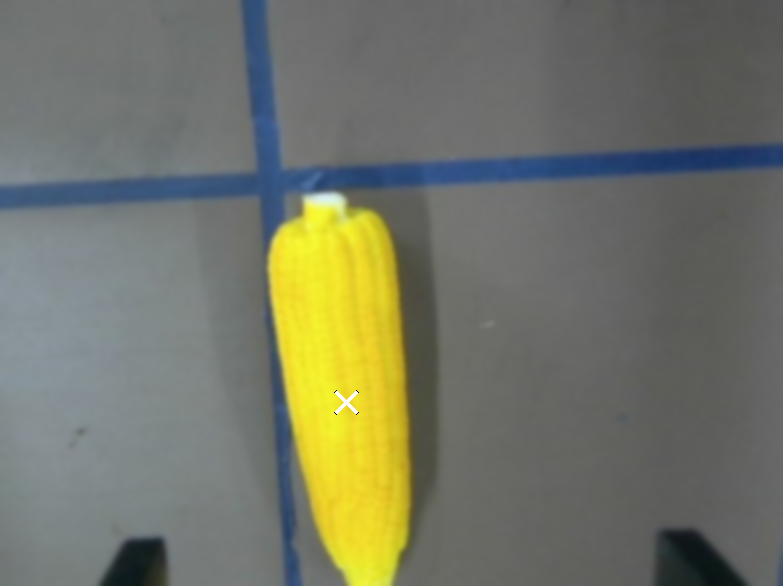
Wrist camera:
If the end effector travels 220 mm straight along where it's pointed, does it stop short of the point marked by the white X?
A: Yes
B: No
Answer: B
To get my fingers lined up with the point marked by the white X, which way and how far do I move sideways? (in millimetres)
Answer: left by 13 mm
